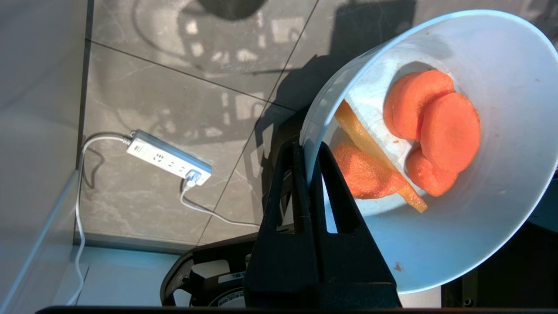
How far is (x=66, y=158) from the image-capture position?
507 millimetres

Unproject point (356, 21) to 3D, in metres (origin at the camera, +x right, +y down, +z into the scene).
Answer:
(0.170, -0.289, 0.574)

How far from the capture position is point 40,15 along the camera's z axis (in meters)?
0.285

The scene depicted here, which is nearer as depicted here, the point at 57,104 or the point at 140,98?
the point at 57,104

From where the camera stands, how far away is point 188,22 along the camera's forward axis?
0.527 meters

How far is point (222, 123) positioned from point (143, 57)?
0.214 meters

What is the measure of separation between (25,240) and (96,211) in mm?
426

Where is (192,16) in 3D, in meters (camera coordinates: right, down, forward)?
(-0.150, -0.267, 0.519)

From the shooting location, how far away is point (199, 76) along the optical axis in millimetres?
601

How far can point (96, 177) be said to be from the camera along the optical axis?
28.74 inches

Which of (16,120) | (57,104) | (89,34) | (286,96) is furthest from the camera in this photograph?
(286,96)

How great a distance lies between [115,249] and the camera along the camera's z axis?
92.0 centimetres

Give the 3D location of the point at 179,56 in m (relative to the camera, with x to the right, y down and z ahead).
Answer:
(-0.189, -0.211, 0.568)

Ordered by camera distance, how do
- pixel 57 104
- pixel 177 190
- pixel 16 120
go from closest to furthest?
1. pixel 16 120
2. pixel 57 104
3. pixel 177 190

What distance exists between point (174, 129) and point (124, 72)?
0.161 metres

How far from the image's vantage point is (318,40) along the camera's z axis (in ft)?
1.928

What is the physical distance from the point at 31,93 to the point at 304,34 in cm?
46.1

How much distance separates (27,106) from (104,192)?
1.708ft

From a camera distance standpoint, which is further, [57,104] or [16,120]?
[57,104]

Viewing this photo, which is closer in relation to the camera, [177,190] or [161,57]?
[161,57]

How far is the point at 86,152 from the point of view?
0.676 metres

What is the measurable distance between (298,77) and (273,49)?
0.087 meters

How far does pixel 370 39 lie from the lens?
60.2 centimetres
